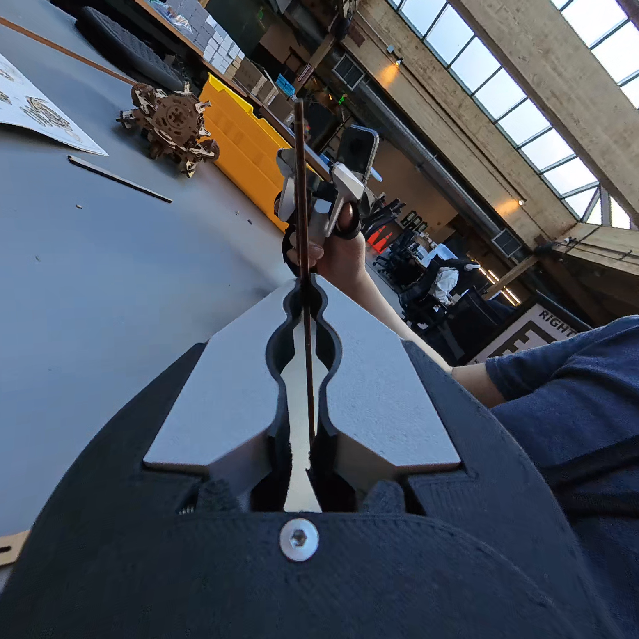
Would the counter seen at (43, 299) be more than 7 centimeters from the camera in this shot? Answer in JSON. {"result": true}
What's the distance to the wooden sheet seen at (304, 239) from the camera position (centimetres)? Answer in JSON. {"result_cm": 13.7}
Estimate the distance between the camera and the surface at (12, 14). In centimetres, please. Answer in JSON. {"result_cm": 37.3}
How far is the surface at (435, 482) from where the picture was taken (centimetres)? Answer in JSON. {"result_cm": 6.4}
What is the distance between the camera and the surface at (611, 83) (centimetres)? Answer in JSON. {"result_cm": 352.5}
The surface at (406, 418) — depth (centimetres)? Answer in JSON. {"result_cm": 7.5}
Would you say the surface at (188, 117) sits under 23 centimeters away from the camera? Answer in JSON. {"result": false}
